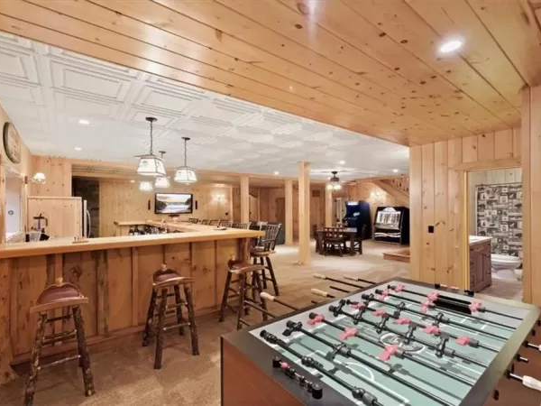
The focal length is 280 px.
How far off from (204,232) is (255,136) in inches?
64.0

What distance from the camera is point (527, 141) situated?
219 centimetres

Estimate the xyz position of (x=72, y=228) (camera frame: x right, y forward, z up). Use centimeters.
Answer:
(-349, 505, -45)

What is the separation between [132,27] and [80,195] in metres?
9.61

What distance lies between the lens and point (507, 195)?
6.07m

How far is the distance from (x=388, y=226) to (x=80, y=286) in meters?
9.94

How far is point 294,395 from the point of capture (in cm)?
83

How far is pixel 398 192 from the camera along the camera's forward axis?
9833 mm

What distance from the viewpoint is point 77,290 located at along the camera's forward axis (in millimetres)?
2146

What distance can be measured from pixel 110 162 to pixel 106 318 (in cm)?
469

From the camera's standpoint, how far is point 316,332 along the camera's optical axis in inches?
51.9

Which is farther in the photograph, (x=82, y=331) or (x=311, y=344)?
(x=82, y=331)

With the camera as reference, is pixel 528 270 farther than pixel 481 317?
Yes

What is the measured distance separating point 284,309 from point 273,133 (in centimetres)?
239

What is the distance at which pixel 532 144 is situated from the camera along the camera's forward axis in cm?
216

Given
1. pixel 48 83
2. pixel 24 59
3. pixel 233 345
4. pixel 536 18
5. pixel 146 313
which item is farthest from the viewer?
pixel 146 313

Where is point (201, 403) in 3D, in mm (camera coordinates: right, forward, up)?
(-458, 1890, -1334)

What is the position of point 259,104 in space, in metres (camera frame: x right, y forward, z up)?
(-0.10, 2.46, 0.86)

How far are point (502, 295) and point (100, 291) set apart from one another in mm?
5354

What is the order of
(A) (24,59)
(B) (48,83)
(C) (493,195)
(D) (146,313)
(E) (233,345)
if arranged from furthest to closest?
1. (C) (493,195)
2. (D) (146,313)
3. (B) (48,83)
4. (A) (24,59)
5. (E) (233,345)

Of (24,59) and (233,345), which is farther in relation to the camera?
(24,59)

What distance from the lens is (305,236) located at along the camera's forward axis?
6463mm

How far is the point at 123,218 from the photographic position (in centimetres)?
984
